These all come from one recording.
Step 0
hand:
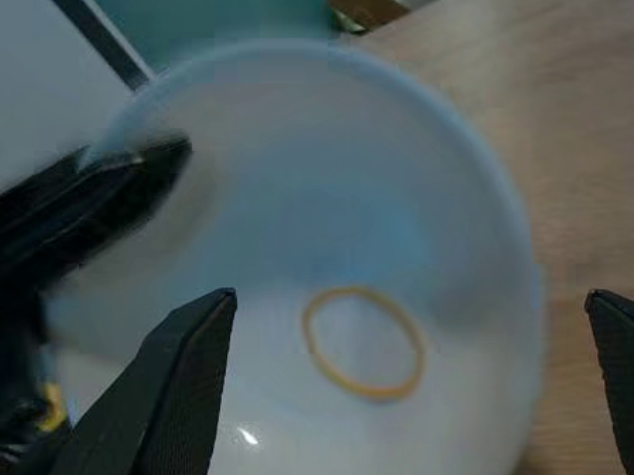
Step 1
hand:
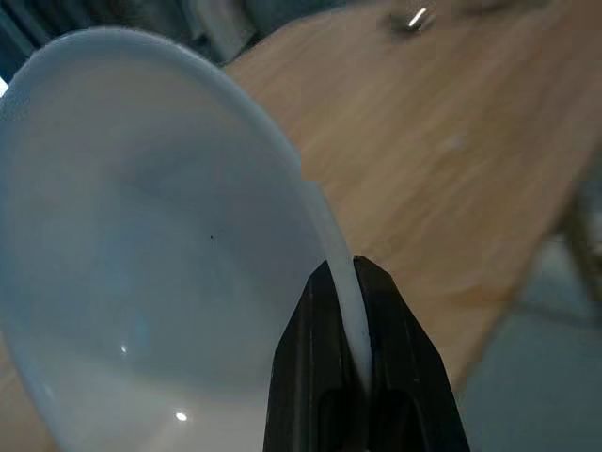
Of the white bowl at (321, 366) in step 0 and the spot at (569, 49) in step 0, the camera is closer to the white bowl at (321, 366) in step 0.
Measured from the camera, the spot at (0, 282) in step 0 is 16.9 cm away.
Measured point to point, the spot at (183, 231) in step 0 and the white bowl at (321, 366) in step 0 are 6.0 cm apart.
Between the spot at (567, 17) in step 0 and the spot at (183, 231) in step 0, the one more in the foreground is the spot at (183, 231) in step 0.
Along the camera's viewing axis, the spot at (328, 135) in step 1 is 38.6 cm out.
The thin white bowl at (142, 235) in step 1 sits 13.4 cm from the camera.
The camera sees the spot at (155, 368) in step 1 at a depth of 14.4 cm.
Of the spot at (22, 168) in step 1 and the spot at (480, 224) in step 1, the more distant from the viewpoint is the spot at (480, 224) in step 1.
